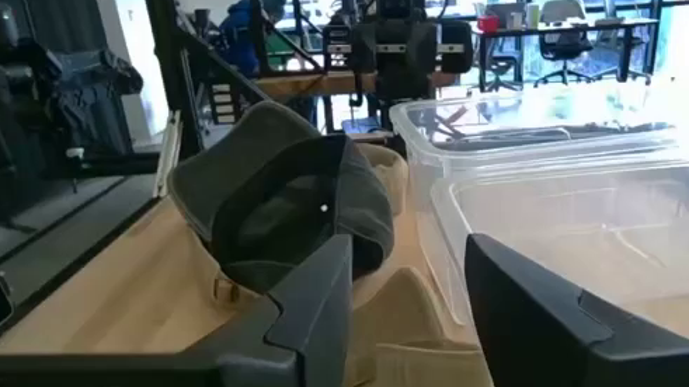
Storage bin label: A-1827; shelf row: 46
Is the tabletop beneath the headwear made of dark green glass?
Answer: No, the tabletop has a light wooden appearance.
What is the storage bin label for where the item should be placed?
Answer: A-1827
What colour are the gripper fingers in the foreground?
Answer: The gripper fingers are black.
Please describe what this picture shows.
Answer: The picture shows headwear and clear plastic containers on a light wooden table in front of a robot gripper, with robotic equipment and an office area behind.
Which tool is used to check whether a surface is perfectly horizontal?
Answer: A spirit level
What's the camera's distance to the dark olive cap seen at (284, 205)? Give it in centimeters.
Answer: 46.7
